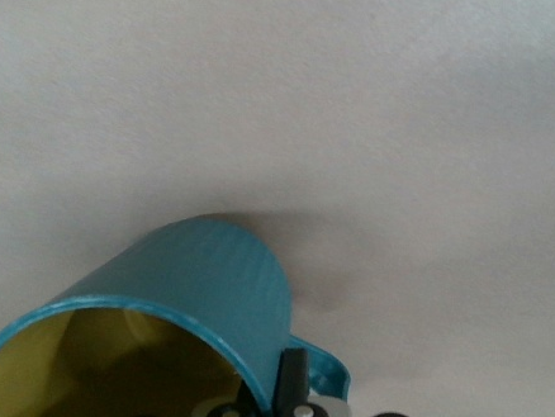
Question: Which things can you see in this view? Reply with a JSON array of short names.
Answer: ["blue mug", "pale surface", "gripper parts"]

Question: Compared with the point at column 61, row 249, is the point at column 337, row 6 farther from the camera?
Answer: No

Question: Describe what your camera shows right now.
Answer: A blue mug with a yellowish interior lies on its side on a plain, pale surface, with its open end toward the lower left. Dark parts of my gripper are visible at the bottom edge, in front of the mug. The rest of the surface is empty apart from soft shadows.

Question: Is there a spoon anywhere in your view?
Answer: No, there's no spoon in view.

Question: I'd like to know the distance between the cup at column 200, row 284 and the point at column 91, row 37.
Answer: It's about 12.2cm.

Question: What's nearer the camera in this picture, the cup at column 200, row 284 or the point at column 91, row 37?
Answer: The cup at column 200, row 284 is closest.

